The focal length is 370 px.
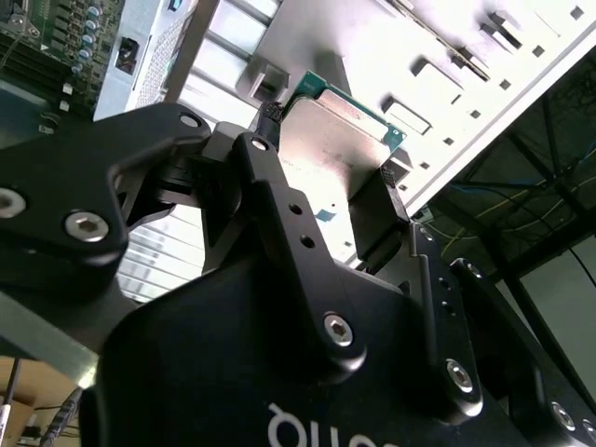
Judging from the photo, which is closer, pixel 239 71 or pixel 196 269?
pixel 239 71

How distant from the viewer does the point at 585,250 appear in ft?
3.956

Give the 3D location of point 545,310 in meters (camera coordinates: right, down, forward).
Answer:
(0.867, 0.307, 1.270)

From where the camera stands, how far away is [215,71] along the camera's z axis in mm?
376

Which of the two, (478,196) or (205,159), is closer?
(205,159)

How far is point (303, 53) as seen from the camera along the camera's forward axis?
1.187 ft

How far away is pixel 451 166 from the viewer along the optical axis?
45.8 cm

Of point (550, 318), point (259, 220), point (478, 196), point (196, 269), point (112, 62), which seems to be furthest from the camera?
point (478, 196)

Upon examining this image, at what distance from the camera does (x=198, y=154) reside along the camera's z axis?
0.346 ft

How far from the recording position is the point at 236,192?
0.349ft

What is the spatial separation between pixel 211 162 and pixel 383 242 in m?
0.070

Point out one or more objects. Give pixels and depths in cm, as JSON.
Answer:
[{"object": "chip", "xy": [342, 139], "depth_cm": 14.4}]

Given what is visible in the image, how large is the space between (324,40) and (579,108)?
133.9 cm

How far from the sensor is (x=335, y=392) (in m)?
0.067

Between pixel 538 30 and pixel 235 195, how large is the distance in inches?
15.64

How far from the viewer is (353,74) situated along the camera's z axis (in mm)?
374

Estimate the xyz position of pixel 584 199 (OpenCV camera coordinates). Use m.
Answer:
(1.211, -0.094, 1.532)

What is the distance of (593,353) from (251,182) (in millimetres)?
1443
